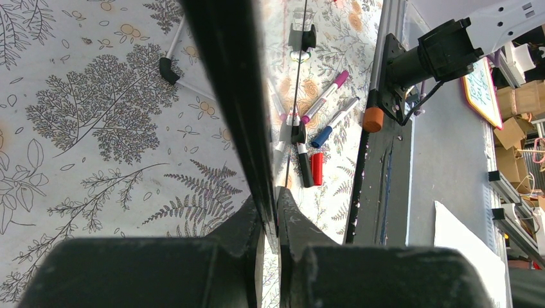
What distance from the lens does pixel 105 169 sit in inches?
8.40

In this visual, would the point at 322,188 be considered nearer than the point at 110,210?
No

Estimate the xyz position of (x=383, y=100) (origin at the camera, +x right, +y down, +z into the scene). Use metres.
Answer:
(0.189, -0.098, 0.475)

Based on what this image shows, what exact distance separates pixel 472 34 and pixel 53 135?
521 mm

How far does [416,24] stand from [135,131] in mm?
730

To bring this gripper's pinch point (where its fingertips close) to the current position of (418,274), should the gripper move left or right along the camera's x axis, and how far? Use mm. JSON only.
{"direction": "right", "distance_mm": 19}

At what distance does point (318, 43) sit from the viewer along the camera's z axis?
42.2 cm

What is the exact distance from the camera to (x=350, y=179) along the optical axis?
390 mm

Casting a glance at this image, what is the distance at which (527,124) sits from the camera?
277.4 centimetres

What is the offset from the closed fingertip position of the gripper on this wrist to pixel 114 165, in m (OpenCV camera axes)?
(-0.124, -0.012, 0.068)

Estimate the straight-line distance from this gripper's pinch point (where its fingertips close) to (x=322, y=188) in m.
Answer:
0.214

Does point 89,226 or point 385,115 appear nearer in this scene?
point 89,226

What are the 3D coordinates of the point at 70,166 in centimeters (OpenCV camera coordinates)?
(-14.9, 0.7, 20.1)

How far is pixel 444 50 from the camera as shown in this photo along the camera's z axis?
43.0 centimetres

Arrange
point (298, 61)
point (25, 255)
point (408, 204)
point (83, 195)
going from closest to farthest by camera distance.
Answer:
point (25, 255)
point (83, 195)
point (298, 61)
point (408, 204)

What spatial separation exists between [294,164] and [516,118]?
11.041 feet

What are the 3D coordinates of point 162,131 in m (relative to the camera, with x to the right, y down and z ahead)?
(-0.100, -0.023, 0.248)

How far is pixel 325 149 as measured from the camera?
374 millimetres

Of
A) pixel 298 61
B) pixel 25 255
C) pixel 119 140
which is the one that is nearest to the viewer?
pixel 25 255

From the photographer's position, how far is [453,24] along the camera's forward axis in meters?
0.413

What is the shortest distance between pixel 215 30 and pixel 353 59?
482mm

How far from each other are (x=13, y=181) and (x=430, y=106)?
699 mm

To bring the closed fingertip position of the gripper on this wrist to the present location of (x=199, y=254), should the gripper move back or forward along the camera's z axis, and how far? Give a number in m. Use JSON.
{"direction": "back", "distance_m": 0.115}

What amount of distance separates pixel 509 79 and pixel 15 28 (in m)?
1.610

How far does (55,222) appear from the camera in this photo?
18.8 cm

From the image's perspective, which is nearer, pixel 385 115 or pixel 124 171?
pixel 124 171

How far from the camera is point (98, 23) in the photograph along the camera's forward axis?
235 millimetres
